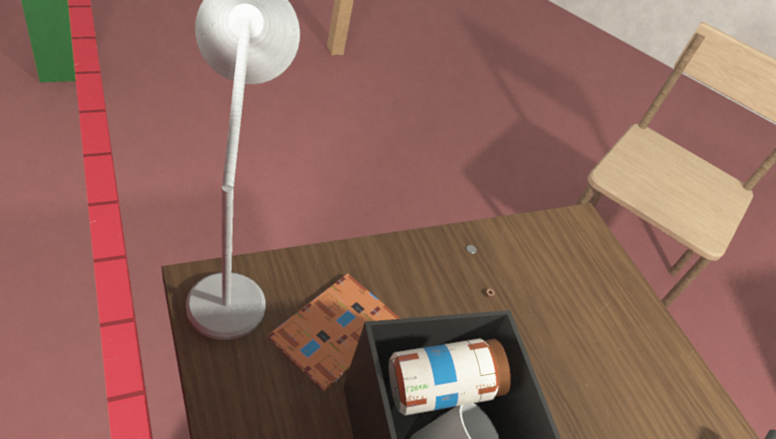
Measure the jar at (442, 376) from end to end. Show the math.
Actual size ~ 14.0 cm
Edges: (390, 385), (508, 365)
Size in the image = sqrt((508 - 390)**2 + (385 - 365)**2) = 120 px
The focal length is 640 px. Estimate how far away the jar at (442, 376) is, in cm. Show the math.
Depth = focal length * actual size / size in the image = 640 * 14.0 / 120 = 74.7 cm
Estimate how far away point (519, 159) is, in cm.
267.1
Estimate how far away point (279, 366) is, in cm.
92.0
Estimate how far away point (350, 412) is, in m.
0.887
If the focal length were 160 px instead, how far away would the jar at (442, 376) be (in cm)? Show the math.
Depth = focal length * actual size / size in the image = 160 * 14.0 / 120 = 18.7 cm
